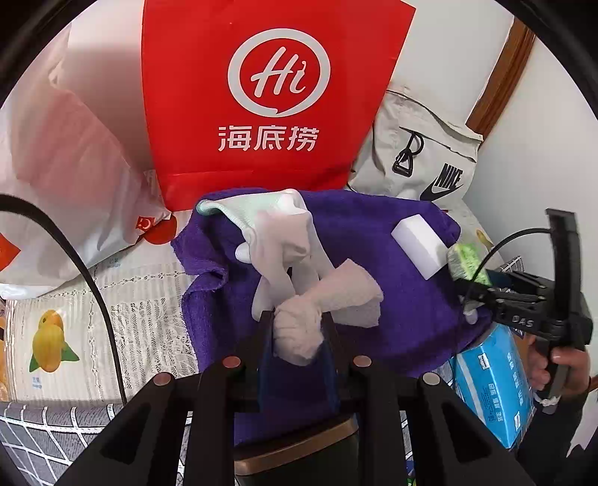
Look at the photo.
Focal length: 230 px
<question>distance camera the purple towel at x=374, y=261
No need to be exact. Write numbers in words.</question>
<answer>twenty-five centimetres</answer>
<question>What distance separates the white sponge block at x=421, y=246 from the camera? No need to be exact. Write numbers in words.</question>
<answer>twenty-six centimetres</answer>
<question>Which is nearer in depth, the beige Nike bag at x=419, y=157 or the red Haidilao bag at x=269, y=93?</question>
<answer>the red Haidilao bag</answer>
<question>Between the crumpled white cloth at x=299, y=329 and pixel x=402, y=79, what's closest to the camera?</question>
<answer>the crumpled white cloth at x=299, y=329</answer>
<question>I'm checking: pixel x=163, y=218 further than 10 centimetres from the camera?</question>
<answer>yep</answer>
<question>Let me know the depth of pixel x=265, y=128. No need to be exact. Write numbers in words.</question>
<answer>eighteen centimetres</answer>
